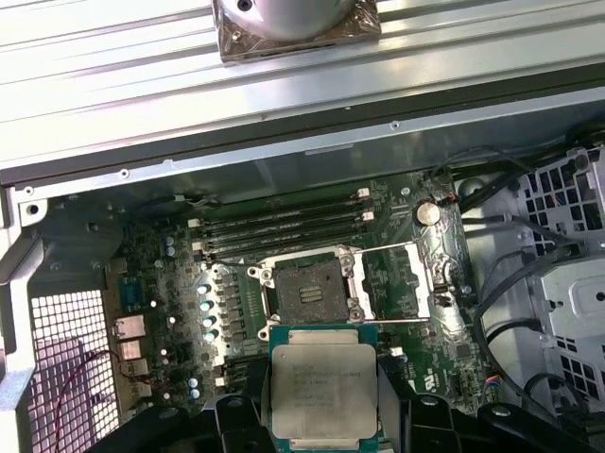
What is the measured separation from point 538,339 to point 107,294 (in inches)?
14.75

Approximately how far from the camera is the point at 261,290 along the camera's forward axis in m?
0.33

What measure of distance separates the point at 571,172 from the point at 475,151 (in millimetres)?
68

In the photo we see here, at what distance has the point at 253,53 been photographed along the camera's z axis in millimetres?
361

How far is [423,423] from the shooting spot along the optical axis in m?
0.10

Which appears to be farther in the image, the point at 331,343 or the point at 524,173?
the point at 524,173

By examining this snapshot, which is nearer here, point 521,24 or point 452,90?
point 452,90

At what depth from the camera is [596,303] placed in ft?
0.80

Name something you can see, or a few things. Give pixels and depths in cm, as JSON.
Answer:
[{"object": "cover", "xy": [419, 278], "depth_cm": 32.8}, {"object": "thin lever rod", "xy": [407, 320], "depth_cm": 32.4}, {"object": "cpu", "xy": [325, 393], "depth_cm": 15.2}, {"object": "board", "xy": [170, 310], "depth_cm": 32.9}]

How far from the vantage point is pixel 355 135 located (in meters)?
0.19

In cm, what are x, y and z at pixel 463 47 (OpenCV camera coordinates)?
(16.0, -17.9, 36.3)

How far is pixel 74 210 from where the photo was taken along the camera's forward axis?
0.23 metres

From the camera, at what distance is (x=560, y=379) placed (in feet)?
1.05

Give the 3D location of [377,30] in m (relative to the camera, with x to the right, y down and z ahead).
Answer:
(0.074, -0.192, 0.357)

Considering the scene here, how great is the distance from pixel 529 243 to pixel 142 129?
1.246 ft

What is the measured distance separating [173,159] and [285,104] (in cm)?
20.3

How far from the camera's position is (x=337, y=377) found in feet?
0.50

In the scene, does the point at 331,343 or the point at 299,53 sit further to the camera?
the point at 299,53
